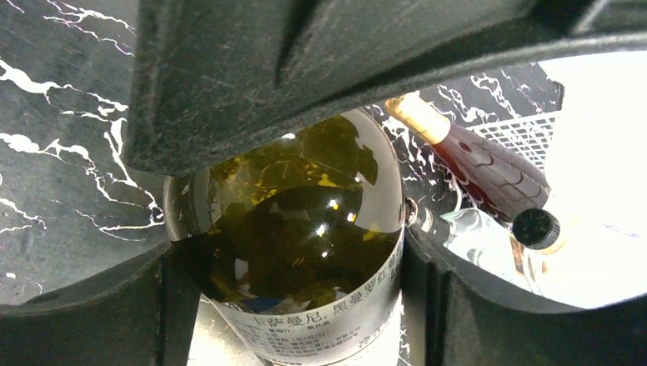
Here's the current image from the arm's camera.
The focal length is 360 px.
1. Can you tell me which is farther away, point (545, 265) or point (417, 313)?
point (545, 265)
2. Can you tell me which is farther away, point (161, 353) or point (458, 167)?
point (458, 167)
3. Can you tell me which is farther away, point (131, 147) or point (412, 142)?
point (412, 142)
4. At what distance from the camera does point (479, 248) appear (centimetres)?
around 33.2 cm
5. How far is point (161, 353) from point (479, 248) (centimetres)?
around 30.3 cm
6. How far is point (417, 313) to point (458, 167) (centimetres)?
around 29.3 cm
